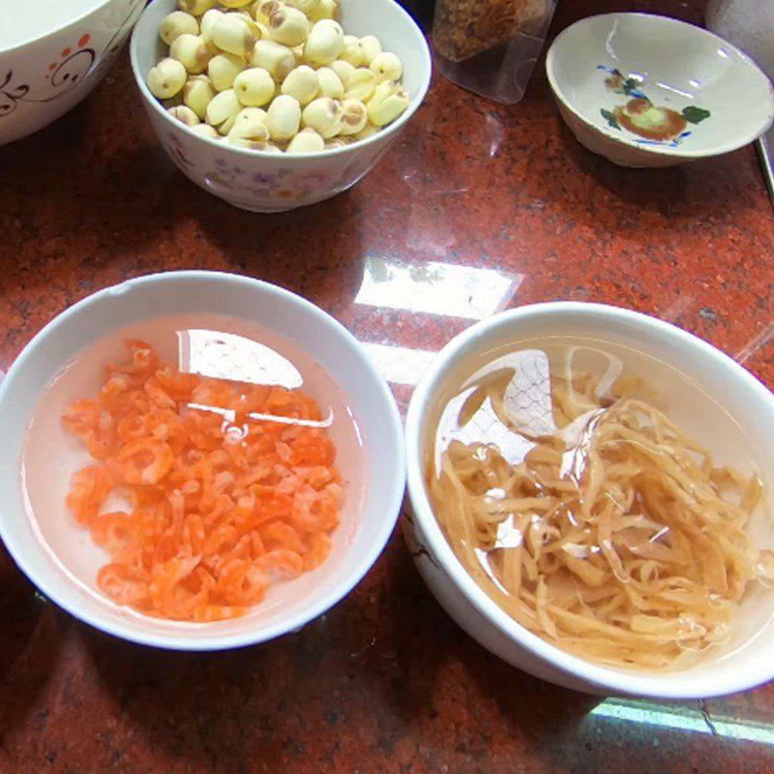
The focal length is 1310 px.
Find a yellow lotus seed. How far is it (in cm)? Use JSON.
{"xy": [283, 118], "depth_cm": 41.7}
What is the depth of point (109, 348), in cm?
38.7
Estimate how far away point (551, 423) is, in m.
0.401
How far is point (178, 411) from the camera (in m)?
0.390
